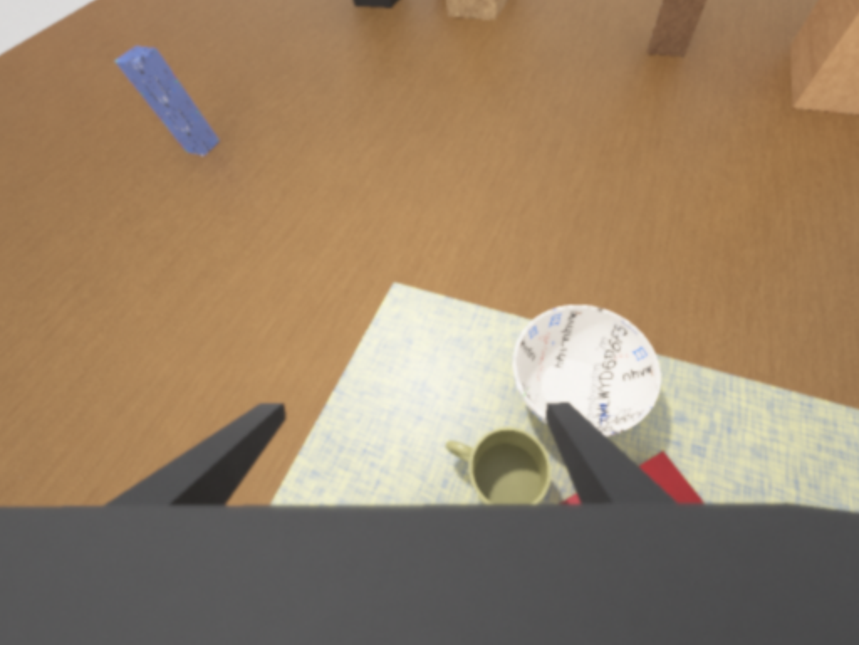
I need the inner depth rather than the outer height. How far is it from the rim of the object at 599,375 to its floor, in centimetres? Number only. 7
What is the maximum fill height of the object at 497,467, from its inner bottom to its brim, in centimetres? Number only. 6
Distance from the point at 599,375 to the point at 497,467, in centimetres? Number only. 17
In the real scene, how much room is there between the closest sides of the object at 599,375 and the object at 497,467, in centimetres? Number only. 2
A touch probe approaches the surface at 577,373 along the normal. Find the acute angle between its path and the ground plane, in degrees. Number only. 90
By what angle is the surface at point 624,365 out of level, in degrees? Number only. 56
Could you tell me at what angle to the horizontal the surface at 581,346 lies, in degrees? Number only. 47
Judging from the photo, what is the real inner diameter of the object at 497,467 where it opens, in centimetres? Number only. 7
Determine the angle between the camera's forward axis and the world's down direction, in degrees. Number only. 32
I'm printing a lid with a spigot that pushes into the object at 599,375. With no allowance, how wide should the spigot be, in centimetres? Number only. 14
